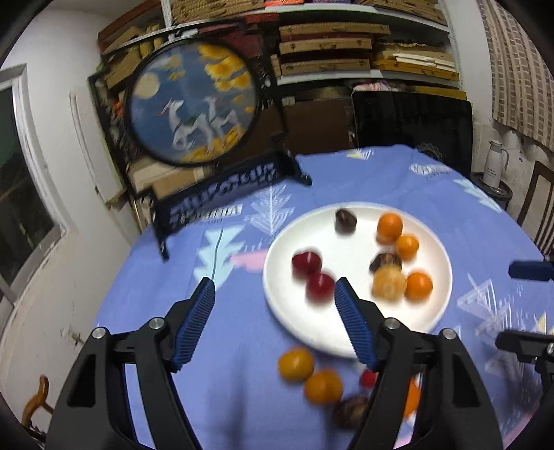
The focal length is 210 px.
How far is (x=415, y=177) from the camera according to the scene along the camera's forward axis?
43.3 centimetres

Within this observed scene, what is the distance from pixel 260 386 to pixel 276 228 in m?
0.276

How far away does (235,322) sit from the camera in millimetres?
256

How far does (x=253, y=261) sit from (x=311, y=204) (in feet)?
0.613

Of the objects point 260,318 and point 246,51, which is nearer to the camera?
point 260,318

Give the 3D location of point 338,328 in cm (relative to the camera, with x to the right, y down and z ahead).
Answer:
(7.3, 11.4, 21.4)

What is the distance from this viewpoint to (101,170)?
3.339 feet

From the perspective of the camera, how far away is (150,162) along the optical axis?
1.157 m

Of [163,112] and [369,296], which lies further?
[163,112]

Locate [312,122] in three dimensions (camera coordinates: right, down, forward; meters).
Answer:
(0.215, -0.595, 1.084)

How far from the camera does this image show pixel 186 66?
31.4cm

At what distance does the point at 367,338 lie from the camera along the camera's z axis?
0.068 m

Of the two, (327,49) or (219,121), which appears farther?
(327,49)

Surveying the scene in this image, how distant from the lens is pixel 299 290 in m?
0.267

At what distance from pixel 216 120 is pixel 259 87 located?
0.130 metres

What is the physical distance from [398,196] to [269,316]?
0.356 m

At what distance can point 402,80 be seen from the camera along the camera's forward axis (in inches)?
37.26
